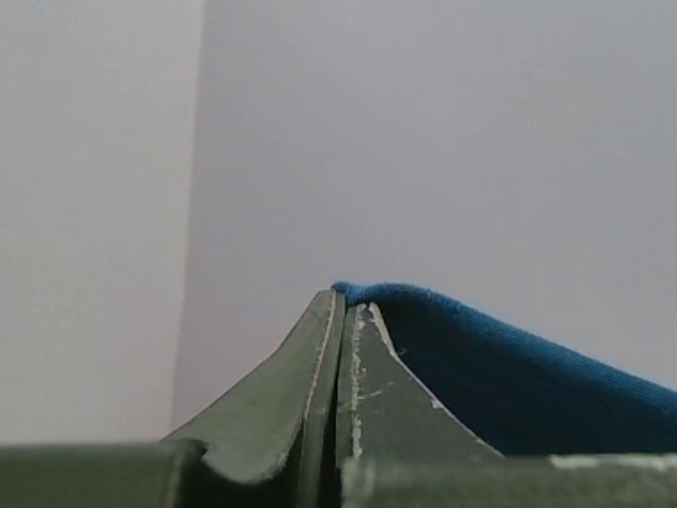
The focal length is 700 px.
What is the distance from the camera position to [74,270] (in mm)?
598

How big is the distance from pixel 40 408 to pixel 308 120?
39.7 centimetres

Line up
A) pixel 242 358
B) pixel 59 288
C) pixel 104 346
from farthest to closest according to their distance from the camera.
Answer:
pixel 242 358 → pixel 104 346 → pixel 59 288

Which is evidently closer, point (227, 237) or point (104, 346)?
point (104, 346)

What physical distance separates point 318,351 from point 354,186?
0.70 m

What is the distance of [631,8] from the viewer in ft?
2.30

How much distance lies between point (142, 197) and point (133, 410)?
24.0 centimetres

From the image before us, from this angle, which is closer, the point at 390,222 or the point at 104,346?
the point at 104,346

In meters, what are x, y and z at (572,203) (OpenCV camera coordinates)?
(0.265, -0.058, 0.771)

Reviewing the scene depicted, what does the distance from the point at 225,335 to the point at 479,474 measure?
2.830ft

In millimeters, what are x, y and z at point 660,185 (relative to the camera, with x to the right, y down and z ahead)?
(360, -76, 752)

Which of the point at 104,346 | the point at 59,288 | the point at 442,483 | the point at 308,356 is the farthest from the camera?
the point at 104,346

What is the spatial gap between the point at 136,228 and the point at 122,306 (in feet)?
0.26

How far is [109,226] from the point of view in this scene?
0.65 m

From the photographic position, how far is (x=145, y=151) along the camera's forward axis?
69.7 centimetres

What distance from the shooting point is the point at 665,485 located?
0.03 meters

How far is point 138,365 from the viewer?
0.78 m

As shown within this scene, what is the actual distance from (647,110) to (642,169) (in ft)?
0.22

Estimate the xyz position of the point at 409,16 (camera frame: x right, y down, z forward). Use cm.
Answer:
(7.8, -25.8, 73.7)

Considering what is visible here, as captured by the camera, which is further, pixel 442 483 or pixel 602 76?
pixel 602 76

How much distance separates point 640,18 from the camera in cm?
70.4

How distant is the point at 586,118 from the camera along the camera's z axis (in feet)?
2.44

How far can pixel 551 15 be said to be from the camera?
0.72m
